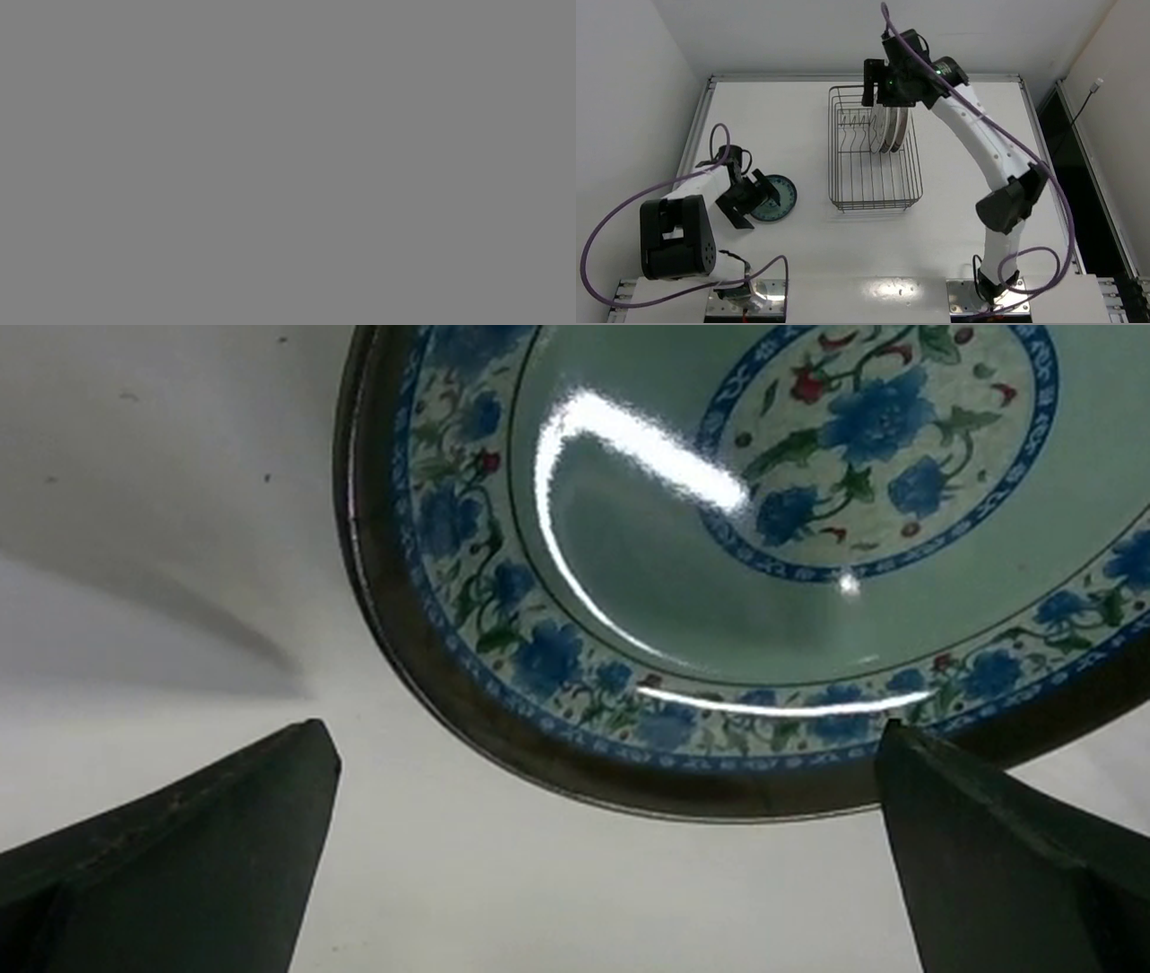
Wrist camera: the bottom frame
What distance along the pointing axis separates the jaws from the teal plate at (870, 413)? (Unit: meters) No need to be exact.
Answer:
About 0.02 metres
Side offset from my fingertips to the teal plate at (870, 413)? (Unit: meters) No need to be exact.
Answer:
Right 0.04 metres
